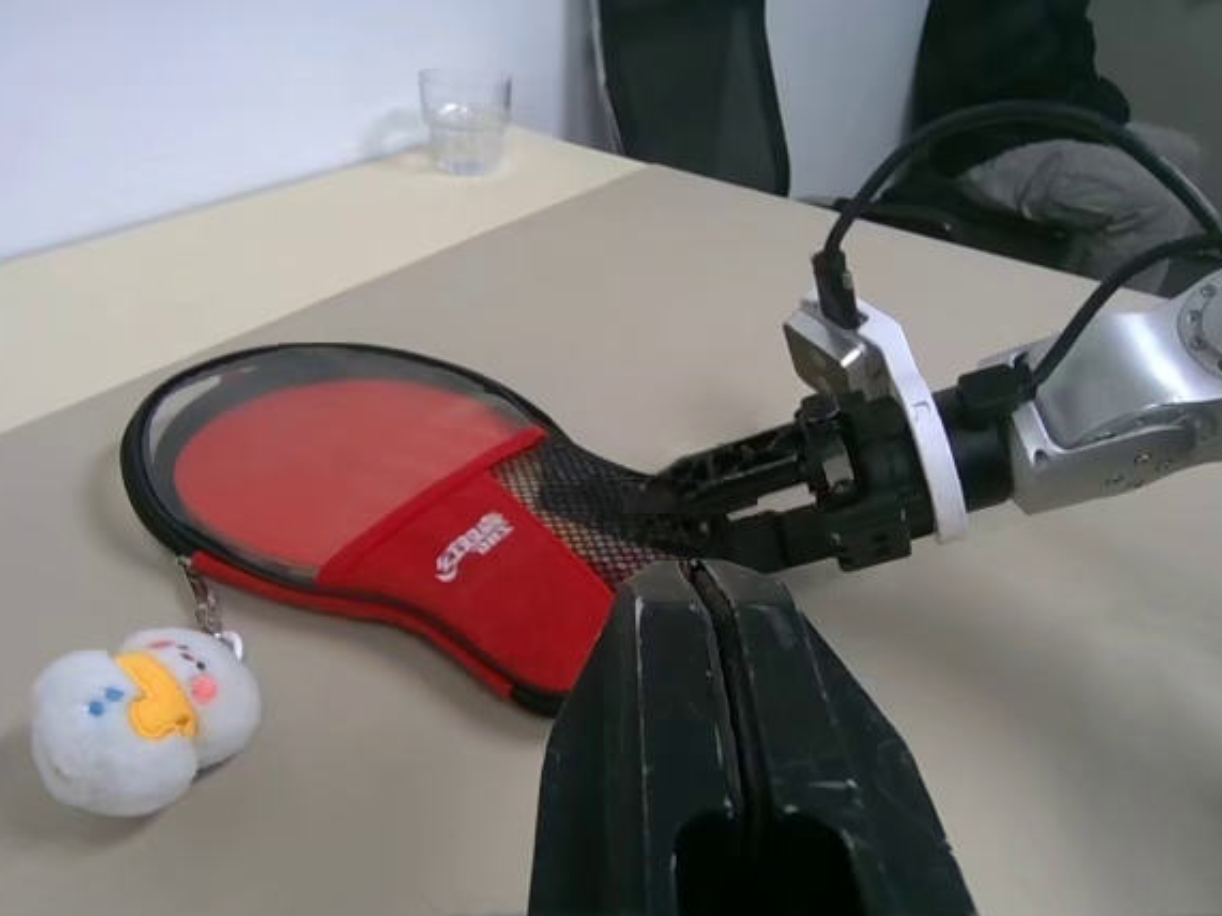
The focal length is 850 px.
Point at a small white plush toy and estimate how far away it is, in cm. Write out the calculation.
Location: (129, 726)
Edge pixels: (122, 644), (169, 802)
Apparent size = √((169 − 122)² + (802 − 644)²) = 165 px
Actual size ≈ 4.9 cm
Distance from the camera = focal length × actual size ÷ apparent size = 850 × 4.9 ÷ 165 = 25.2 cm
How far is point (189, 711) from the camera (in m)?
0.245
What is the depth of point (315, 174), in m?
0.727
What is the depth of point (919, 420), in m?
0.278
